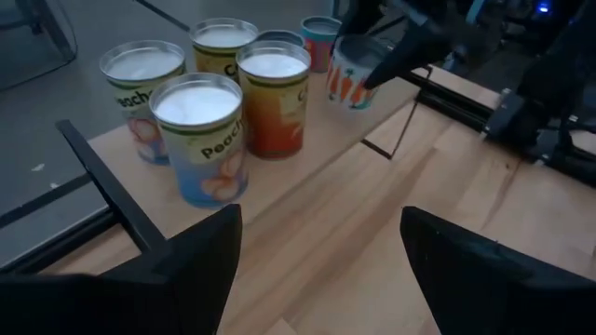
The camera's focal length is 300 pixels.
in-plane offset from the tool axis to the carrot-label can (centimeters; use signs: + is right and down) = (4.5, -4.0)
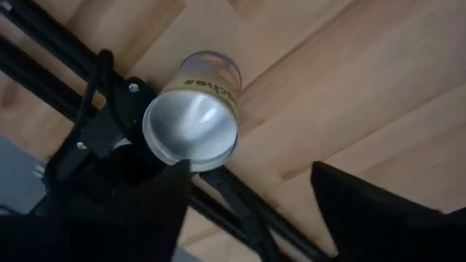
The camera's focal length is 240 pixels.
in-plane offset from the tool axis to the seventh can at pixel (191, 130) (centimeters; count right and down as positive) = (-4.1, -0.1)
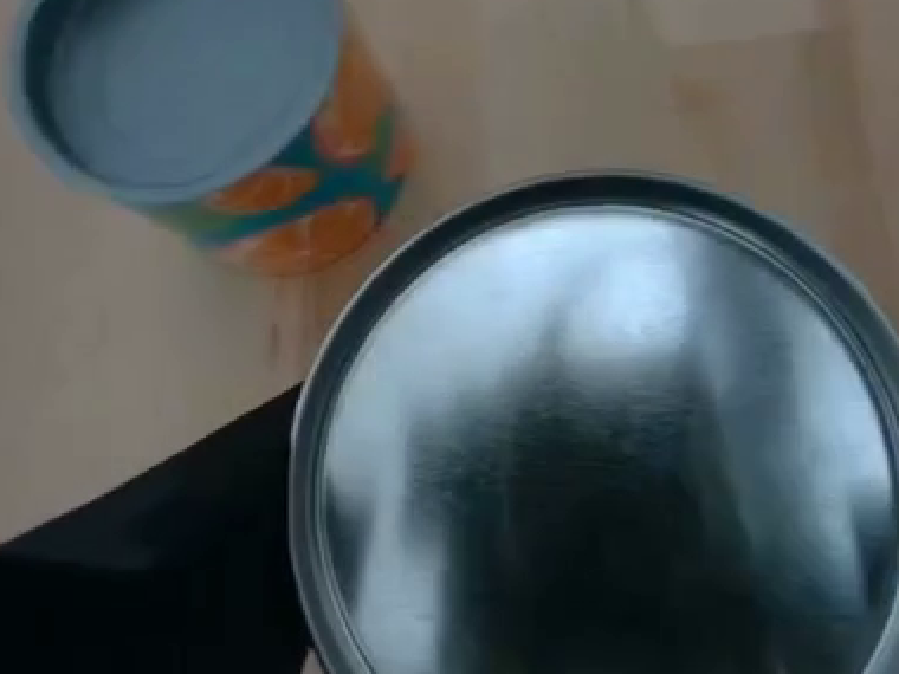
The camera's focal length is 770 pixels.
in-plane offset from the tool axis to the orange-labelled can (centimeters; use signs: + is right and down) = (-7.3, -4.0)
